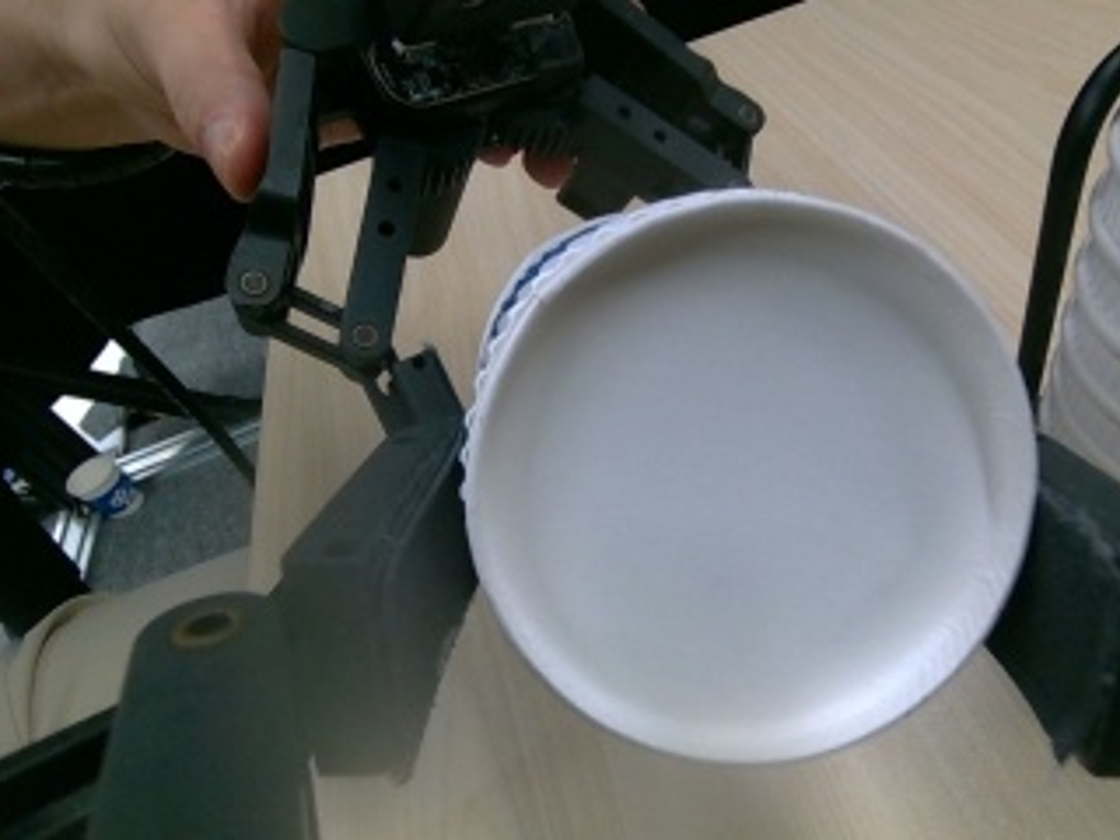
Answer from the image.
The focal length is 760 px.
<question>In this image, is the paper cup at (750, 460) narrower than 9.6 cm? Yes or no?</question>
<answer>Yes</answer>
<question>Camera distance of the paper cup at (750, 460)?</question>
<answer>8 cm</answer>
